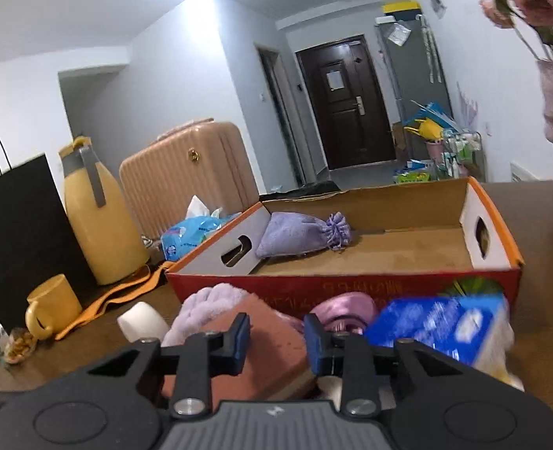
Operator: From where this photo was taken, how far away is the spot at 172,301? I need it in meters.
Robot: 0.39m
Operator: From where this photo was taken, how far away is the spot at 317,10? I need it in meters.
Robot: 3.54m
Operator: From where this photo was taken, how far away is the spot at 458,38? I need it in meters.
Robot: 1.37m
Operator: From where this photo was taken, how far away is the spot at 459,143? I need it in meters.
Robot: 1.55m
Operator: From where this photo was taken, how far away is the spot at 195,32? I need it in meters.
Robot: 2.49m
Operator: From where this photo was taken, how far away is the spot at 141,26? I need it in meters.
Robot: 2.58m
